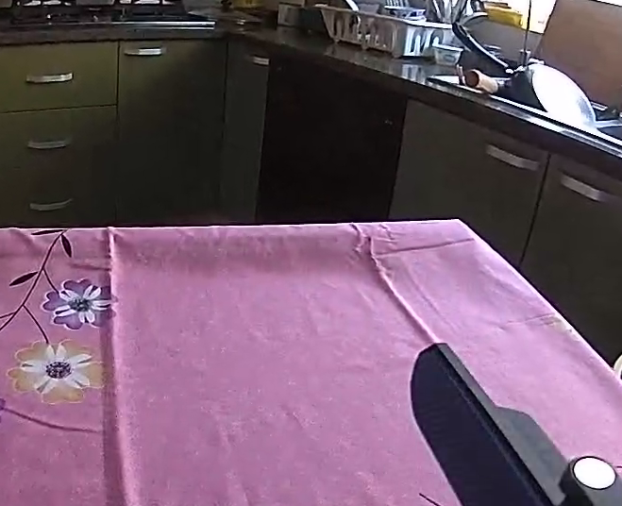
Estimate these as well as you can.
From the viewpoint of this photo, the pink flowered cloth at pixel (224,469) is 13.6 inches away.
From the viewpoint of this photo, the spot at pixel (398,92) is 53.0 inches away.
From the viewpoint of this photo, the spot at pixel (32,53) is 62.1 inches away.
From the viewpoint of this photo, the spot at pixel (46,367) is 15.5 inches away.
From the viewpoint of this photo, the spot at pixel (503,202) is 45.6 inches away.
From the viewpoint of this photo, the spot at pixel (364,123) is 57.6 inches away.
